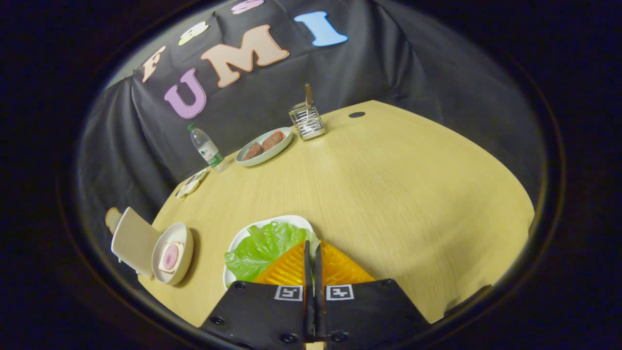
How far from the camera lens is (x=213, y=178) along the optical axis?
53.9 centimetres

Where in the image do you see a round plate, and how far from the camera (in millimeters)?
[187, 246], 215 millimeters

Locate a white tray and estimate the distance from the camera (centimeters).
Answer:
(287, 220), 20.6 centimeters

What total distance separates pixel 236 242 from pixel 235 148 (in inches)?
30.08

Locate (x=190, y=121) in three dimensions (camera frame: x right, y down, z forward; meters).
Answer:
(-0.745, -0.410, 0.661)

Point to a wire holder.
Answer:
(306, 121)

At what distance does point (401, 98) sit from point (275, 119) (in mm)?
653

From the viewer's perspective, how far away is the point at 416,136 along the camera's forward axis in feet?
0.913

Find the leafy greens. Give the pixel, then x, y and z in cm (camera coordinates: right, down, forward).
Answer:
(262,248), at (-6.5, 9.4, 17.4)

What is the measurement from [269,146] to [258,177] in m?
0.156

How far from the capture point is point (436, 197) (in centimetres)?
16.5

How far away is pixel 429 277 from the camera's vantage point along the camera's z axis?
9.6 centimetres

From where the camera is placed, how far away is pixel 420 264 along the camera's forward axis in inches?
4.48

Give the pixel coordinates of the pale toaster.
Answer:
[132,240]

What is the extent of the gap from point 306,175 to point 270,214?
4.43 inches

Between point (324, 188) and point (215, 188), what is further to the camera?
point (215, 188)

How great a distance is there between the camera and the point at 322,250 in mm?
127

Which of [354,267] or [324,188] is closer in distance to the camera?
[354,267]

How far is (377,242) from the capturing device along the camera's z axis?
15.7cm

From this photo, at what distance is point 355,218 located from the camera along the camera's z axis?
19.6 centimetres

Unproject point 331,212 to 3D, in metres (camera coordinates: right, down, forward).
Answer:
(0.023, 0.050, 0.219)

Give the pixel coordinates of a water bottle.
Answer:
(206, 148)

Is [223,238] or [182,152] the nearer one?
[223,238]
